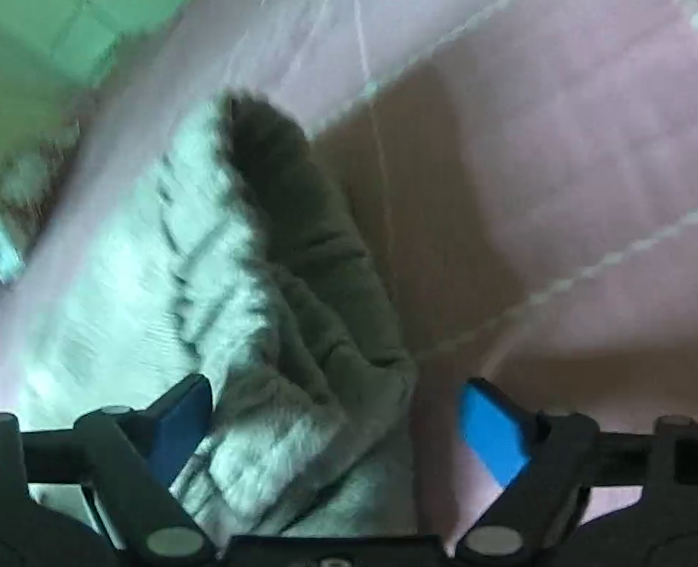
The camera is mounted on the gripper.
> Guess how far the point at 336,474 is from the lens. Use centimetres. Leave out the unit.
13.6
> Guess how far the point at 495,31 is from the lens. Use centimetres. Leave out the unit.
23.7
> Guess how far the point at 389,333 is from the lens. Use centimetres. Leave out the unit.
17.5
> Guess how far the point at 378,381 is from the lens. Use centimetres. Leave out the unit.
14.9
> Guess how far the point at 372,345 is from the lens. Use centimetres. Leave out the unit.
16.8
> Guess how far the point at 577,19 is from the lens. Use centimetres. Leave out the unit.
20.2
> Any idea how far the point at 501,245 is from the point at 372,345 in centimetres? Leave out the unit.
5.7
